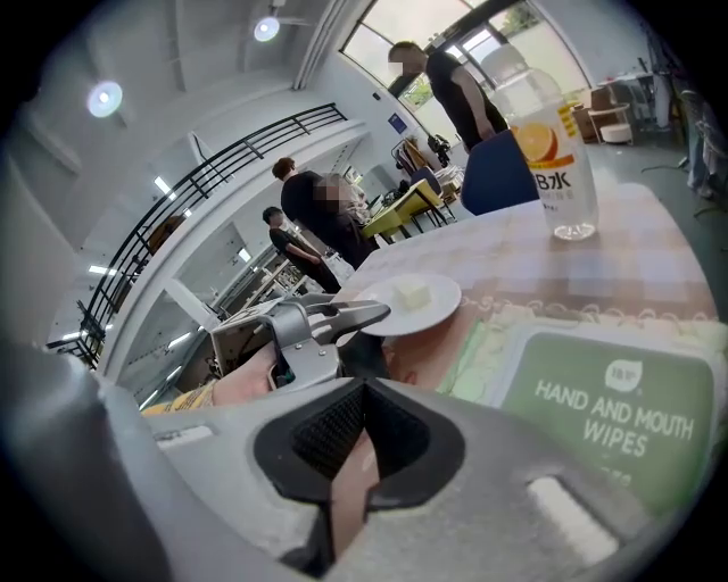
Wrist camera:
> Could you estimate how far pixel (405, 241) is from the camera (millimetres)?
It's roughly 451 mm from the lens.
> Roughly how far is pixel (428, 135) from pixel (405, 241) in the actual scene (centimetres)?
405.3 cm or so.
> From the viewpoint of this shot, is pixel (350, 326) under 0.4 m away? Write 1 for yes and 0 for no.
1
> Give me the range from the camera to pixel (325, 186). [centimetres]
Somewhere near 127.3 cm.
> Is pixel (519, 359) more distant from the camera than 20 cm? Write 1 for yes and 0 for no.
0
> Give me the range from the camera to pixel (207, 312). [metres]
It's about 2.058 m away.
